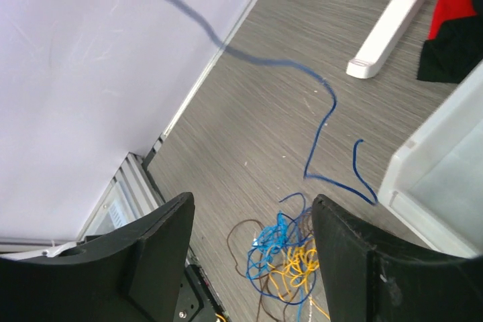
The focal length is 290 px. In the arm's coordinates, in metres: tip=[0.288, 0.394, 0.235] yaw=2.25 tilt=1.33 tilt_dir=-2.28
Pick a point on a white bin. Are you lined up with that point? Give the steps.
White bin: pixel (462, 190)
Spot straight below the gripper: (372, 243)
Gap right in the picture ≈ 0.092 m
Gap up in the picture ≈ 0.040 m
Picture right, in the arm's axes = (cos(yaw), sin(yaw)) = (cos(2.25), sin(2.25)) = (-0.628, 0.778)
Picture up, in the arm's axes = (-sin(yaw), cos(yaw)) = (-0.778, -0.628)
Move = gap right × picture right + gap up × picture up = 0.092 × (-0.628, 0.778) + 0.040 × (-0.778, -0.628) = (-0.089, 0.046) m
New position = tip + move = (0.288, 0.394) + (-0.089, 0.046) = (0.199, 0.440) m
Length of the move = √((-0.089)² + 0.046²) = 0.100 m
Lined up (within 0.02 m)? 0.100 ≥ 0.02, so no
